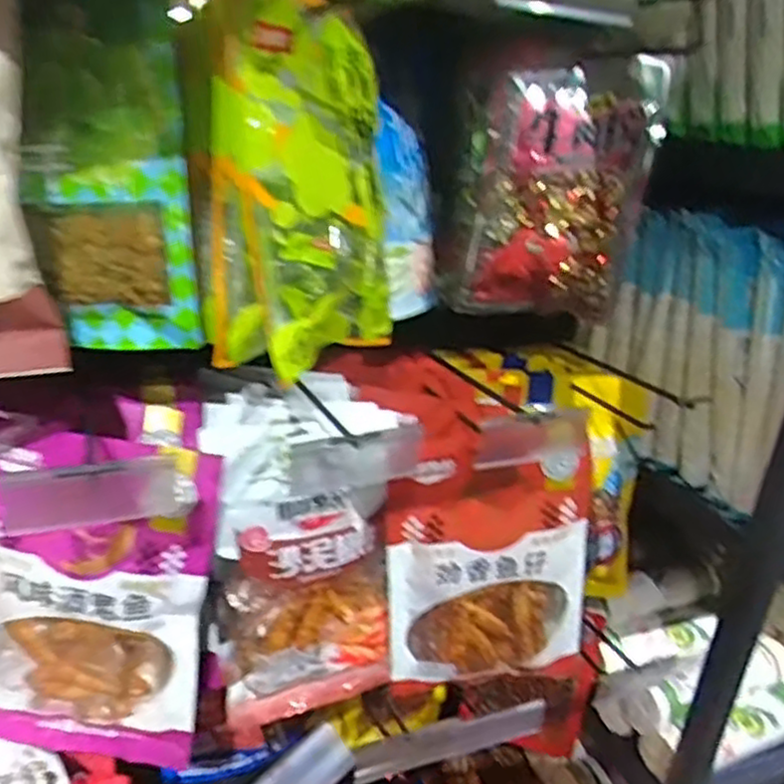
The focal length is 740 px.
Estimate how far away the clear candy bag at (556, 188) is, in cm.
71.1
